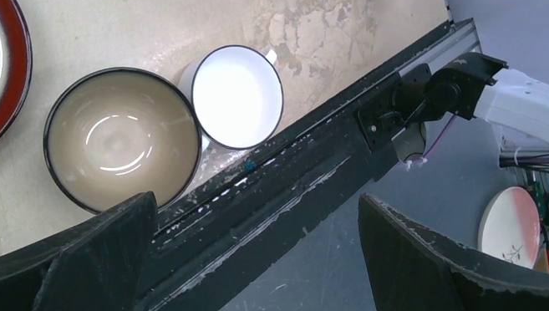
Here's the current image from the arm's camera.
Depth-wise, which is further back, the spot at (480, 52) or the spot at (63, 32)?
Answer:
spot at (480, 52)
Please determine how far apart the spot at (42, 263) and the spot at (104, 175) are. [centimeters] Number only.
Answer:
28.5
Determine whether the spot at (500, 158) is positioned farther from the camera than the spot at (141, 63). Return a boolean.
Answer:
true
Who's closer to the camera, the spot at (104, 175) or the spot at (42, 263)?
Answer:
spot at (42, 263)
how far away is the spot at (113, 157) from the camera in this shot
[centimeters] Number only.
Answer:
34.4
Quick check: how far is the spot at (141, 63) from the spot at (113, 157)? [centimeters] Number only.
Answer:
9.9
what's the real distance the spot at (480, 52) to the spot at (63, 32)
[centimeters] Number only.
Answer:
73.9
